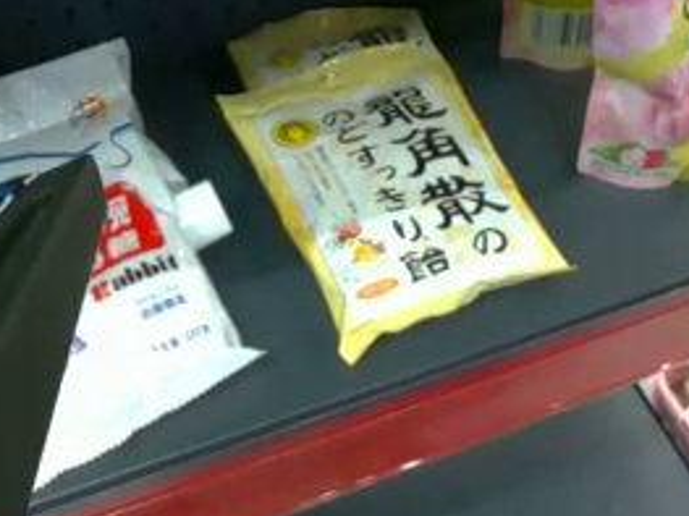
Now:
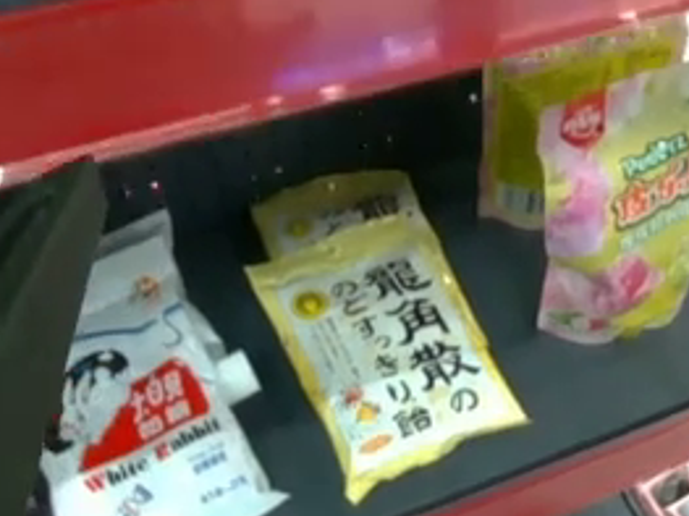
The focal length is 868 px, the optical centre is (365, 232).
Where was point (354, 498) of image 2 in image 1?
[350, 356]
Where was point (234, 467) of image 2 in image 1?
[195, 313]
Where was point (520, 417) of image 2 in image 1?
[559, 263]
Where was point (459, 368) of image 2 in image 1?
[483, 205]
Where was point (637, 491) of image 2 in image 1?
[673, 414]
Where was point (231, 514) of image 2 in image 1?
[191, 372]
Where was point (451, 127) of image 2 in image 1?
out of view
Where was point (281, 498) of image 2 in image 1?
[255, 356]
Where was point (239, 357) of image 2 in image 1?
[206, 191]
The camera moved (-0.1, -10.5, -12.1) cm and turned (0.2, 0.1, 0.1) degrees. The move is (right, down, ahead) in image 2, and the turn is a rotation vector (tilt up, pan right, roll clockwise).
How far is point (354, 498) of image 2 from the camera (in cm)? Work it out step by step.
Same point in image 1: (350, 356)
Lens distortion: small
With the camera's turn undone = (350, 356) rotated by (-0.2, -0.1, -0.1) degrees = (349, 359)
Disparity in y = 359 − 498 = -139 px
Pixels from centre = 359 − 232 = 127 px
Depth = (focal length × move down − pixels from centre × move ahead) / disparity = (868 × (-10.5) − 127 × (-12.1)) / (-139) = (-9114 − (-1536.7)) / (-139) = -7577.3 / (-139) = 54.5 cm
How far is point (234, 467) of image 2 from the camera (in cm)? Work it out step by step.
Same point in image 1: (195, 313)
Lens distortion: small
With the camera's turn undone = (195, 313) rotated by (-0.2, -0.1, -0.1) degrees = (194, 316)
Disparity in y = 316 − 467 = -151 px
Pixels from centre = 316 − 232 = 84 px
Depth = (focal length × move down − pixels from centre × move ahead) / disparity = (868 × (-10.5) − 84 × (-12.1)) / (-151) = (-9114 − (-1016.4)) / (-151) = -8097.6 / (-151) = 53.6 cm
